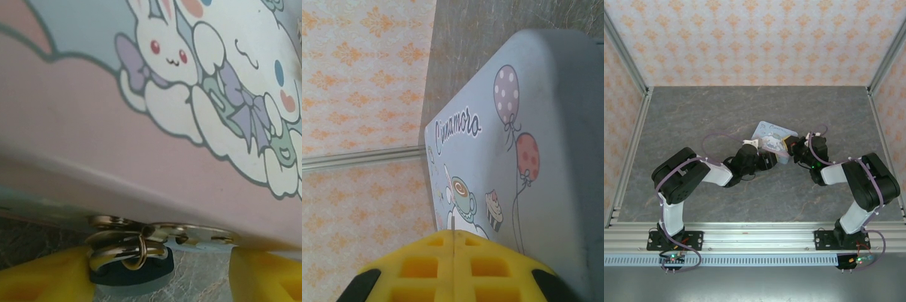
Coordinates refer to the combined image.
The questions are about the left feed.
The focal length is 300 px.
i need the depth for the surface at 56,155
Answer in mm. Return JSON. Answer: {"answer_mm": 37}
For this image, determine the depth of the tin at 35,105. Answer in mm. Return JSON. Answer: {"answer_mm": 36}
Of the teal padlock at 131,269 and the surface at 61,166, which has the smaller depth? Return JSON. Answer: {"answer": "surface at 61,166"}
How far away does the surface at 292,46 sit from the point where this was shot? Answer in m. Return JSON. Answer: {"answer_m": 0.097}
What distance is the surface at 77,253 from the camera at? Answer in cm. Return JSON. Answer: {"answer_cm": 8.4}
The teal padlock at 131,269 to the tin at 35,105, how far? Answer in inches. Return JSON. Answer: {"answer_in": 2.1}
